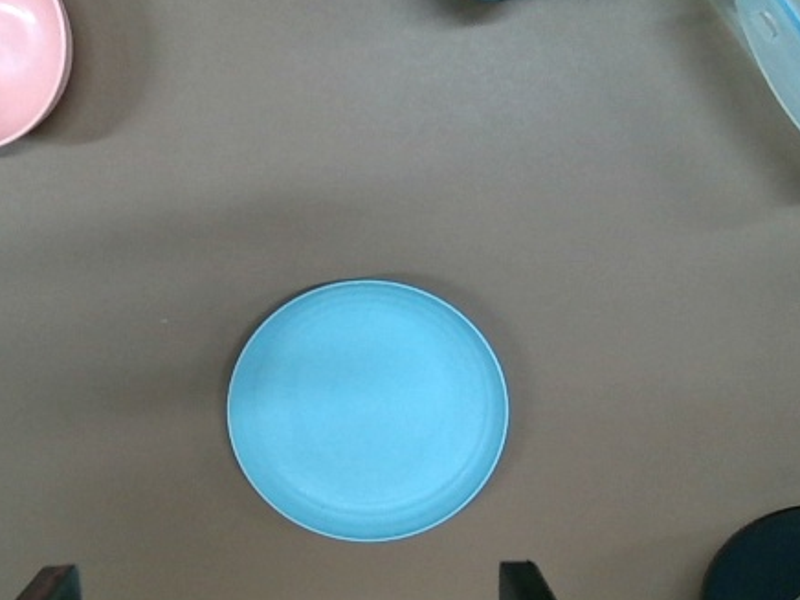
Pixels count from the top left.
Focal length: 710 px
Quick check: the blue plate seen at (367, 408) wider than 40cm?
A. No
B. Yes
A
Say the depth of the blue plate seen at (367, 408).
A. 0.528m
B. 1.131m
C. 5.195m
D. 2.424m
A
